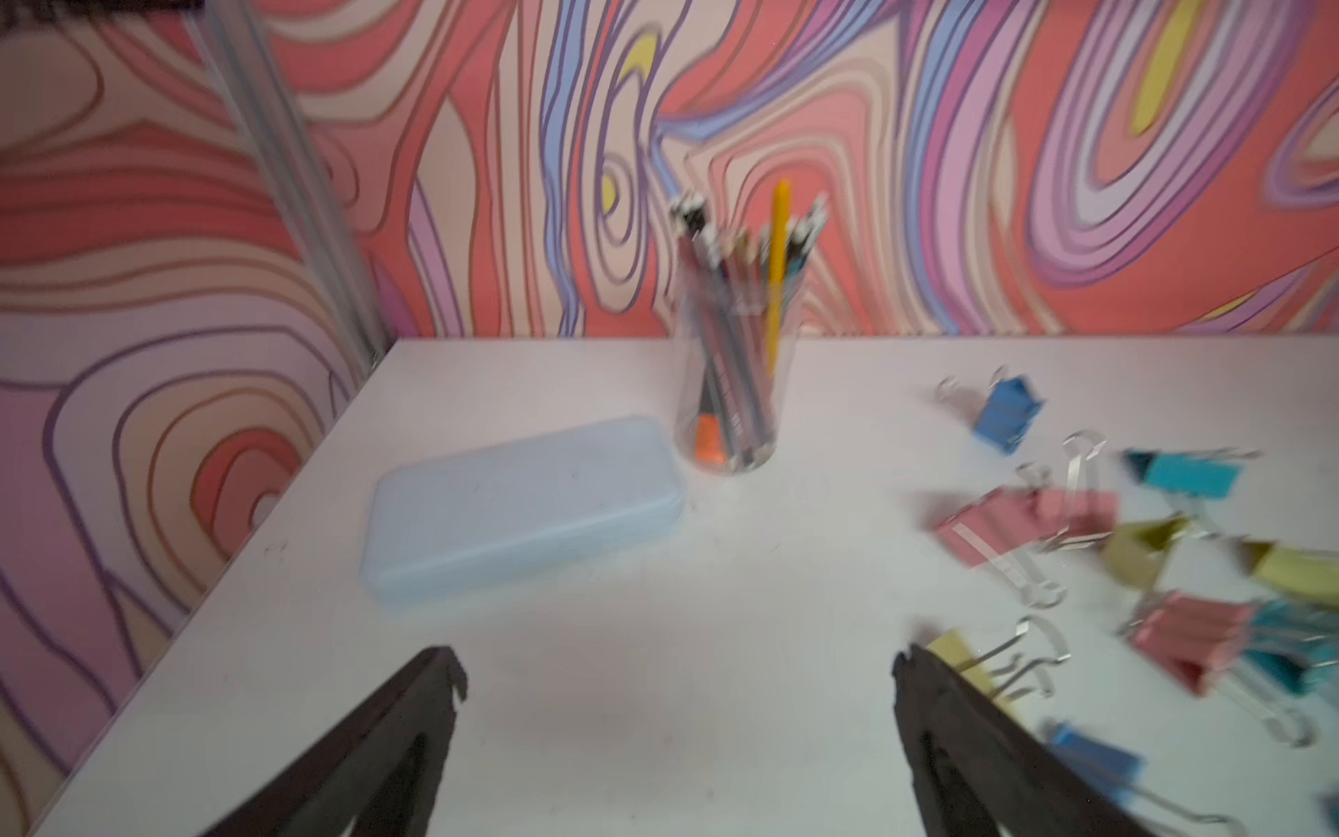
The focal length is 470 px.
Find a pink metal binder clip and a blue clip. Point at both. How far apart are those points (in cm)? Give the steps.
Pink metal binder clip: at (992, 533), depth ≈ 29.0 cm
Blue clip: at (1011, 408), depth ≈ 36.0 cm
Gap in the image plane ≈ 9.6 cm
Depth gap = 36.0 - 29.0 = 7.0 cm
Total distance = sqrt(gap in the image plane^2 + depth gap^2) = sqrt(9.6^2 + 7.0^2) = 11.9 cm
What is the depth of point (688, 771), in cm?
22.8
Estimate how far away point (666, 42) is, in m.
0.379
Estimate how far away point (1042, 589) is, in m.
0.294
